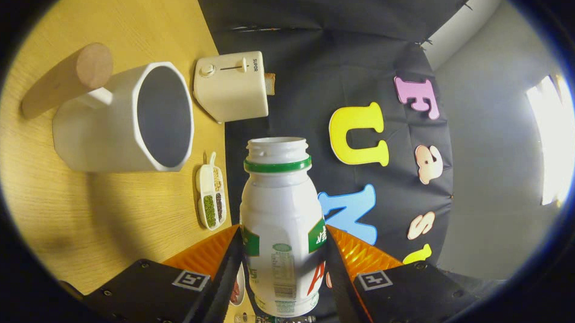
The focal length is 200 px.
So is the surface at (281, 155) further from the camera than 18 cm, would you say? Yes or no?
no

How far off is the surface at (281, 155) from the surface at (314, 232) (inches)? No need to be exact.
Roughly 2 in.

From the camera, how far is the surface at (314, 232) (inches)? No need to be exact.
That's 4 in.

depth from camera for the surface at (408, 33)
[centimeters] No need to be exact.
It's 97 cm away.

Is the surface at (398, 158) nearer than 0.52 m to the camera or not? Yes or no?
no

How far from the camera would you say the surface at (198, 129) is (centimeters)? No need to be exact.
I'd say 44 cm.

